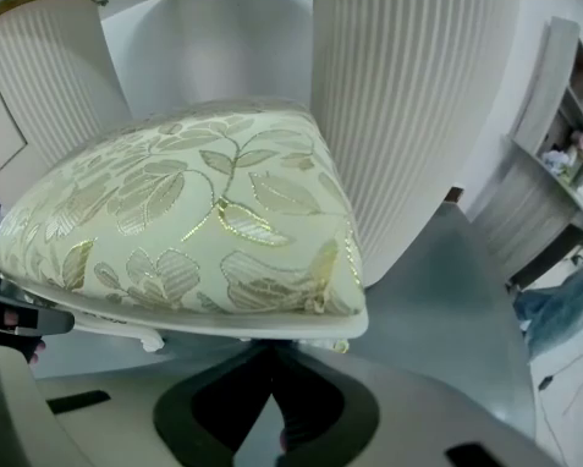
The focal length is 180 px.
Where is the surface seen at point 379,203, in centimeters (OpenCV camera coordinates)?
(14.9, -5.2, 30.2)

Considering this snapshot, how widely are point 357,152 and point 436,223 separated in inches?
26.58

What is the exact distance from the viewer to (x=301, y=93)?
1.625 feet

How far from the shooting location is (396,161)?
0.841 feet

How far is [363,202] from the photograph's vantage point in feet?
1.014

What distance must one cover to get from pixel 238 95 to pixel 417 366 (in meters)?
0.896

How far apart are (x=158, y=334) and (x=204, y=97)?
27.10 inches

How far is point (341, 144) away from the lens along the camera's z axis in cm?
26.8

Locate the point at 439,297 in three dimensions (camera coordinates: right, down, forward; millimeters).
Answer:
(464, 185, 477)

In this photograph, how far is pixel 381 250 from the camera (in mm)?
372

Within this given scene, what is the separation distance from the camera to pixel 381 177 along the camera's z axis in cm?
27.8

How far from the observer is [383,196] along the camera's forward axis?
0.963 feet

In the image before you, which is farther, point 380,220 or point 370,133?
point 380,220

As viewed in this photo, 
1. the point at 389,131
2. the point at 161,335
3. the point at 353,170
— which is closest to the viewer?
the point at 389,131

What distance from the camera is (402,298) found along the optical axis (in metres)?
0.473

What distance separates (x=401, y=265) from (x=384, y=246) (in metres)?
0.255

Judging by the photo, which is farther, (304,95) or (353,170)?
(304,95)

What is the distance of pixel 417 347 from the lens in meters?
0.382

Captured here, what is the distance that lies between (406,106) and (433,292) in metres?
0.530

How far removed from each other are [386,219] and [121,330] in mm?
527

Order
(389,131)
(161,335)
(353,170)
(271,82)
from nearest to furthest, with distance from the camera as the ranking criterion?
(389,131) → (353,170) → (161,335) → (271,82)

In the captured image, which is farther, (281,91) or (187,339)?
(281,91)

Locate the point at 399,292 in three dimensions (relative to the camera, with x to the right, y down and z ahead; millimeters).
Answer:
(314, 164, 484)
